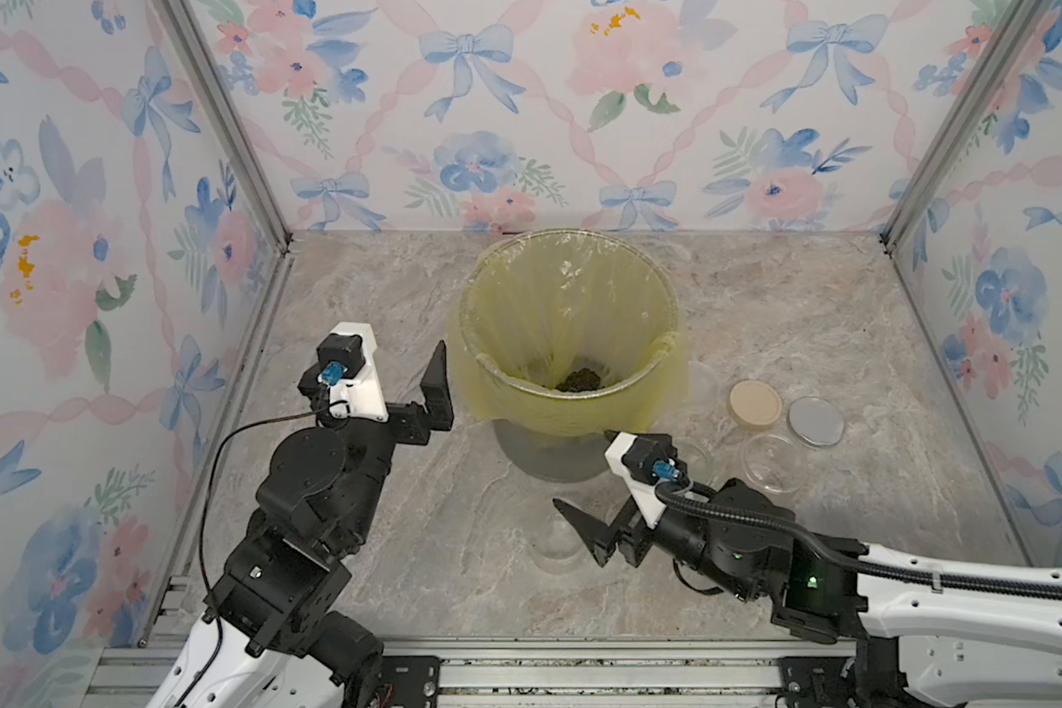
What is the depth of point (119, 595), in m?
0.816
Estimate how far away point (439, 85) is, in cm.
102.8
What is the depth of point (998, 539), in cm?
88.3
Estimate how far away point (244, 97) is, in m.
1.036
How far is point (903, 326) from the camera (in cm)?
110.4
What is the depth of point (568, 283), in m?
0.874
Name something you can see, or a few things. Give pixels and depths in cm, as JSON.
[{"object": "beige round jar lid", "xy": [753, 402], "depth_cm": 99.2}, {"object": "yellow plastic bin liner", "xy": [592, 317], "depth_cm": 89.6}]
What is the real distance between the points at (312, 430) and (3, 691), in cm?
48.9
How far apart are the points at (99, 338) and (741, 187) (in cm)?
102.7
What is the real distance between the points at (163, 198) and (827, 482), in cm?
103.4
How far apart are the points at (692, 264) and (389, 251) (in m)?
0.568
